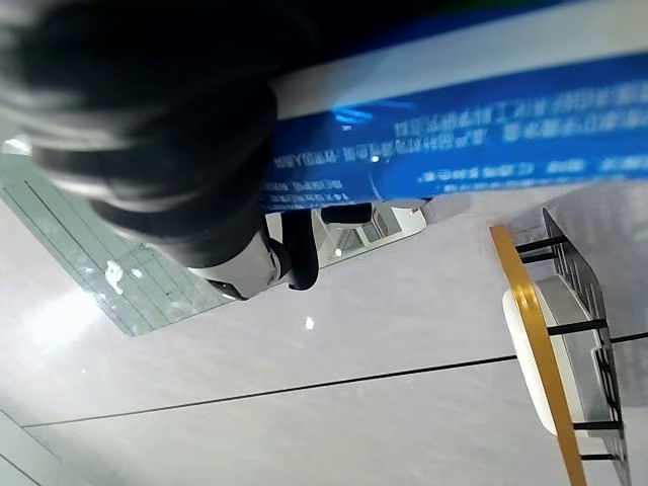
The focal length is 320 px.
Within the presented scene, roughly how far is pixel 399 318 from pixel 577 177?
0.388 metres

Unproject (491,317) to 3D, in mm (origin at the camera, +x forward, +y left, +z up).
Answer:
(399, -229, -75)

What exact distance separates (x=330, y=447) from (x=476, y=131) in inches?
25.55

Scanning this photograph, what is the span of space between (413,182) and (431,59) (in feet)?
0.082

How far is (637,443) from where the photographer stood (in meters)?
0.414

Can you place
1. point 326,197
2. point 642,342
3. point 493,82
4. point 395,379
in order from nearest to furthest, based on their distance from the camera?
point 493,82 → point 326,197 → point 642,342 → point 395,379

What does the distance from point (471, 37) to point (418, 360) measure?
45.2 centimetres

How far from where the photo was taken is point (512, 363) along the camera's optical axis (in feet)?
1.342

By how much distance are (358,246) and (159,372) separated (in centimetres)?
47.6

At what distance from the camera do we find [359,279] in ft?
1.393

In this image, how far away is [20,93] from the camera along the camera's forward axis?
49mm

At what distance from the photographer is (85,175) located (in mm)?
61

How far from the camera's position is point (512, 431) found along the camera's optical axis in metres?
0.457

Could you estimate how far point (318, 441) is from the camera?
0.596m

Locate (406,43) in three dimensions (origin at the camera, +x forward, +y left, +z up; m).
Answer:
(0.062, -0.019, 0.041)

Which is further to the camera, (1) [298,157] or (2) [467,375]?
(2) [467,375]

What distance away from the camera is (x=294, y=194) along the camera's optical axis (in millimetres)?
90

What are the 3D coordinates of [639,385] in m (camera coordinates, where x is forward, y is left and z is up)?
(0.377, -0.399, -0.155)

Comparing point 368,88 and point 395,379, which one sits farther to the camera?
point 395,379

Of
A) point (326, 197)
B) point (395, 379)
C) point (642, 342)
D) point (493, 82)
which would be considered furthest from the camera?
point (395, 379)

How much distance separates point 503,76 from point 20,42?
7.9 centimetres

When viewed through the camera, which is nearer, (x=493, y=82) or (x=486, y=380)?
(x=493, y=82)

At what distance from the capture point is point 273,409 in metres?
0.586
